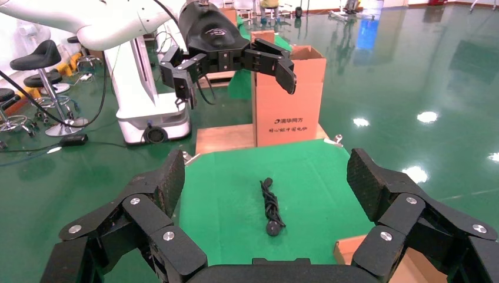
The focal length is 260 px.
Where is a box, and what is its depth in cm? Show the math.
Location: (285, 111)
Opposite edges: (253, 96), (321, 96)
Span in pixels = 321 - 253 = 68 px
True span ≈ 38.7 cm
Depth = focal length · true span / span in pixels = 260 · 38.7 / 68 = 148.0 cm
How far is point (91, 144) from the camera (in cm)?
217.2
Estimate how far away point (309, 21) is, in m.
5.15
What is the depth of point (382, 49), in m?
3.64
